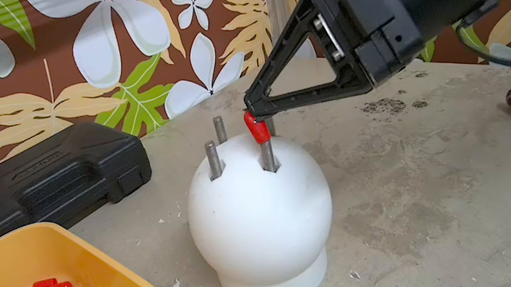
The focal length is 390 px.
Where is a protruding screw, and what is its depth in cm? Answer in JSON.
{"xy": [214, 170], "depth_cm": 28.1}
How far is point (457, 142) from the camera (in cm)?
43.0
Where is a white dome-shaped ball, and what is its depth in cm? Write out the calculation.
Pixel: (260, 216)
Opposite edges: (189, 216), (329, 229)
Size in the image = √((329 - 189)² + (229 - 216)²) = 141 px
True size ≈ 10.6 cm
Distance from the camera = focal length × true size / size in the image = 390 × 10.6 / 141 = 29.3 cm
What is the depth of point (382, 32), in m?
0.19
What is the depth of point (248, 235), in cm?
27.0
